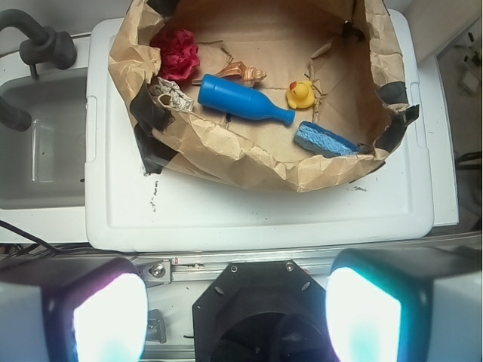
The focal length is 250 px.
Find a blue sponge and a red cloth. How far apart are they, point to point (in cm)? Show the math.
Blue sponge: at (312, 137), depth ≈ 26.2 cm
Red cloth: at (179, 59), depth ≈ 26.8 cm
Offset across the image ≈ 16.7 cm
Depth offset = 26.8 - 26.2 = 0.6 cm
Total distance = √(offset across the image² + depth offset²) = √(16.7² + 0.6²) = 16.7 cm
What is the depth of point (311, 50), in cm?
30.0
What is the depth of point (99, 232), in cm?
30.9
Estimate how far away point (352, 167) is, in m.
0.182
